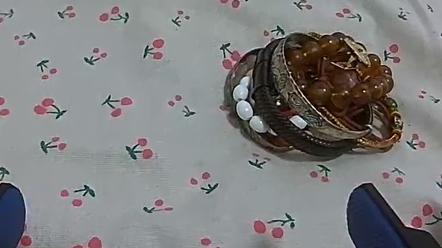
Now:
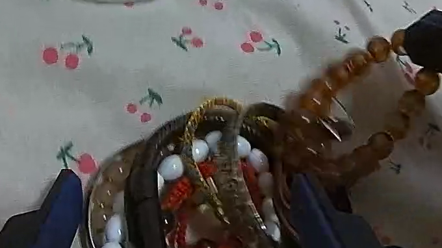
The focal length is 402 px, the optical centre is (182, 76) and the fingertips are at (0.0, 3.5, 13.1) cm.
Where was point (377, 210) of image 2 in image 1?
[418, 120]
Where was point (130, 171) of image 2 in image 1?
[260, 56]
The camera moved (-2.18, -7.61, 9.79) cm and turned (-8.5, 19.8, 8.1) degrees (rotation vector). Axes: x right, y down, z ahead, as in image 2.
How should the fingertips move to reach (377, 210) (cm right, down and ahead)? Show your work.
Match in image 1: (418, 120)
Lens distortion: too large to triangulate
Depth ~ 14.4 cm
Right of the camera ~ 8.0 cm
Down from the camera ~ 5.5 cm
Offset = (right, down, depth) - fingertips = (8.0, 5.5, 14.4) - (0.0, 3.5, 13.1) = (8.0, 2.0, 1.3) cm
Is that point where the fingertips would close? no
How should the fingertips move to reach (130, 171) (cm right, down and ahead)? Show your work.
Match in image 1: (260, 56)
Lens distortion: small
Without the rotation = (260, 56) rotated by (8.5, -19.8, -8.1) degrees = (112, -6)
Parallax in y = -6 - 171 = -177 px
Pixels from centre = -6 - 76 = -82 px
Depth = (focal length * move down - pixels from centre * move ahead) / parallax = (402 * (-7.61) - (-82) * 9.79) / (-177) = (-3059.22 - (-802.78)) / (-177) = -2256.44 / (-177) = 12.7 cm
Right of the camera = (x - centre x) * depth / focal length = (130 - 182) * 12.7 / 402 = -1.6 cm
Down from the camera = (y - centre y) * depth / focal length = (171 - 76) * 12.7 / 402 = 3.0 cm
Offset = (right, down, depth) - fingertips = (-1.6, 3.0, 12.7) - (0.0, 3.5, 13.1) = (-1.6, -0.5, -0.4) cm
Is that point where the fingertips would close? yes
